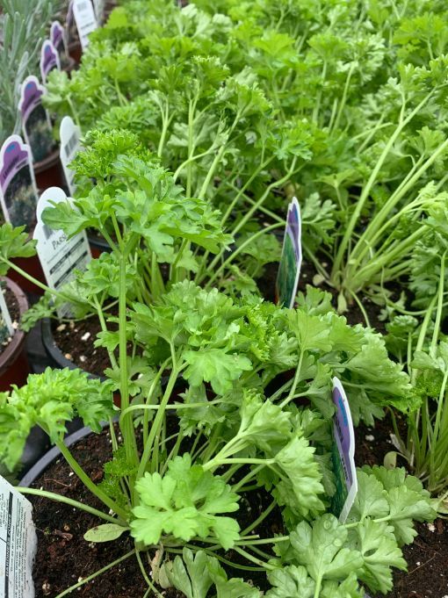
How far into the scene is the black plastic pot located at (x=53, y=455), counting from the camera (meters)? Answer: 0.529
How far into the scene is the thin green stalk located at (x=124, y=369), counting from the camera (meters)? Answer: 0.463
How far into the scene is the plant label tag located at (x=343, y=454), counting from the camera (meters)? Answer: 0.447
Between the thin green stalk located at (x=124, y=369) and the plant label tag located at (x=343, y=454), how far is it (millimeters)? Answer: 123
